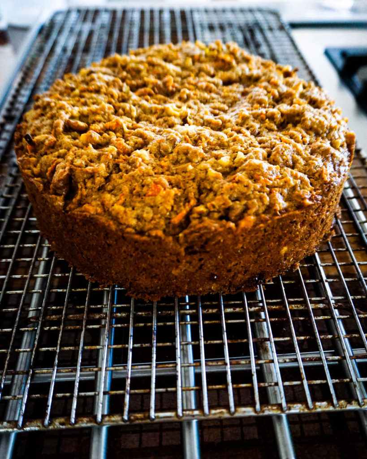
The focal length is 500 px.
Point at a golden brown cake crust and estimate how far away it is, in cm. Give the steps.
Pixel: (185, 168)
Opposite edges: (22, 170), (350, 163)
Span in pixels = √((350 − 22)² + (170 − 163)²) = 328 px
True span ≈ 22.0 cm
Depth = focal length × true span / span in pixels = 500 × 22.0 / 328 = 33.5 cm
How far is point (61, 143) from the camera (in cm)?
35.3
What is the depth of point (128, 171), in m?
0.326
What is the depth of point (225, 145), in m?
0.339
